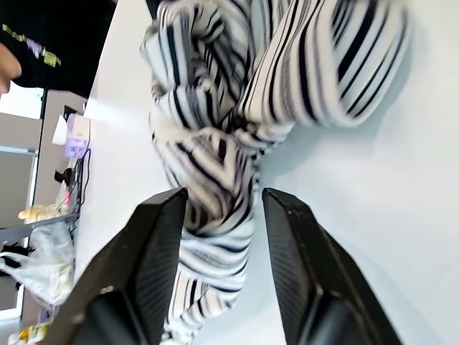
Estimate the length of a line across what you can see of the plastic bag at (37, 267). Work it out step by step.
Actual size ~ 21.5 cm
Edge pixels: (37, 228), (37, 296)
Size in pixels = 296 - 228 = 68 px
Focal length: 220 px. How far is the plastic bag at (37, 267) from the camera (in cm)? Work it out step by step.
Depth = focal length * actual size / size in pixels = 220 * 21.5 / 68 = 69.6 cm
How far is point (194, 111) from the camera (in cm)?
11.7
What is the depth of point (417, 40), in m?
0.092
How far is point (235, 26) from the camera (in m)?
0.130
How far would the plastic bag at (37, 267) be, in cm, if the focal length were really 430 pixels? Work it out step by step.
Depth = focal length * actual size / size in pixels = 430 * 21.5 / 68 = 136.0 cm
